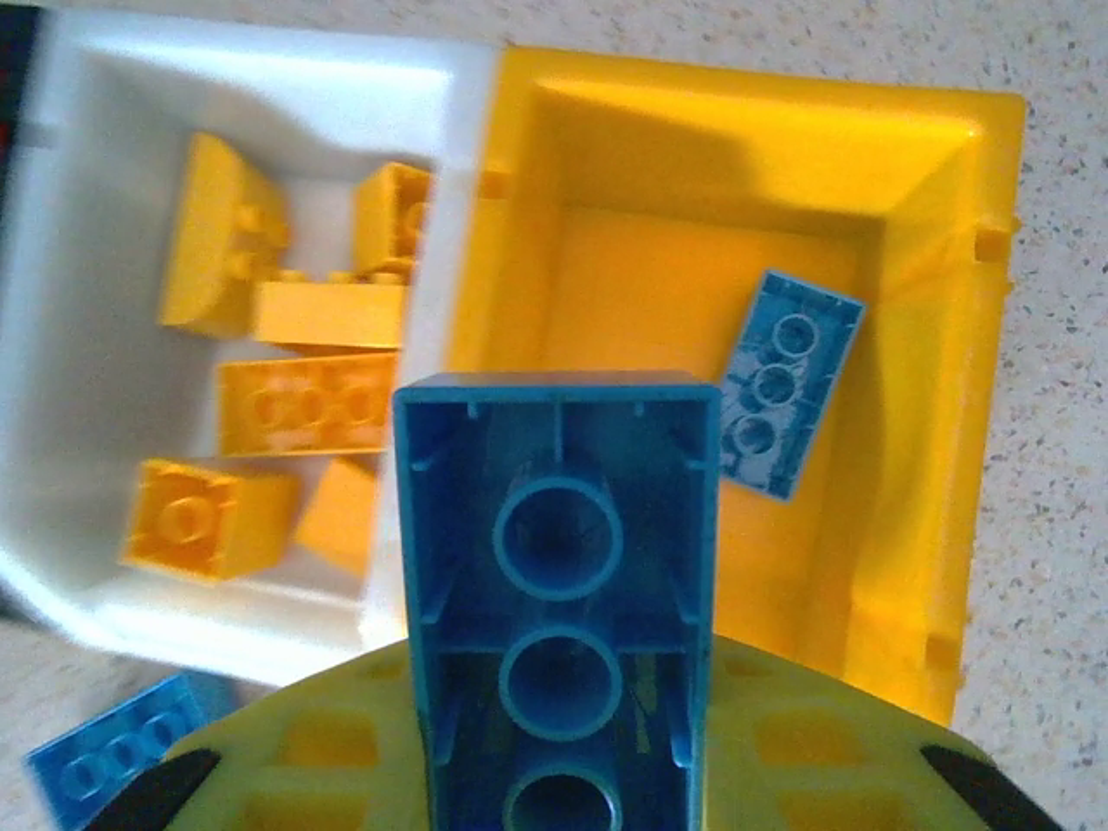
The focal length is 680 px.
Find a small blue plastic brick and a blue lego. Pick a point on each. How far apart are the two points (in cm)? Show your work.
Small blue plastic brick: pixel (802, 328), depth ≈ 20.3 cm
Blue lego: pixel (560, 489), depth ≈ 7.7 cm
Gap in the image plane ≈ 8.2 cm
Depth gap = 20.3 − 7.7 = 12.6 cm
Distance = √(gap in the image plane² + depth gap²) = √(8.2² + 12.6²) = 15.0 cm
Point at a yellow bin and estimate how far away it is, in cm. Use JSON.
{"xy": [648, 186], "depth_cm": 20.4}
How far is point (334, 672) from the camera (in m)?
0.078
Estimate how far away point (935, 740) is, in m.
0.063
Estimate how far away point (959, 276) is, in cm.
15.5
